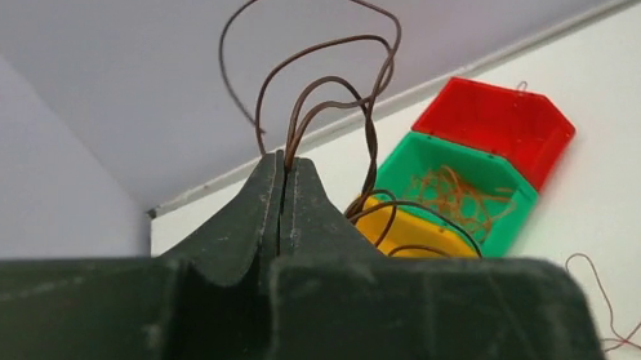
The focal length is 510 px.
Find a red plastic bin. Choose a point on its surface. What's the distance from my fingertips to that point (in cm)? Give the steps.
Where the fingertips would meet: pixel (289, 164), depth ≈ 14.9 cm
Red plastic bin: pixel (513, 124), depth ≈ 71.9 cm
Forward = object depth − fingertip depth = 71.9 − 14.9 = 57.0 cm
Right of the fingertips ≈ 29.8 cm
Down from the fingertips ≈ 0.5 cm
Total distance = √(forward² + right² + down²) = √(57.0² + 29.8² + 0.5²) = 64.3 cm
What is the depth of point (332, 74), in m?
0.837
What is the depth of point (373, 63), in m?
0.845
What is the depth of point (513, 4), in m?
0.843
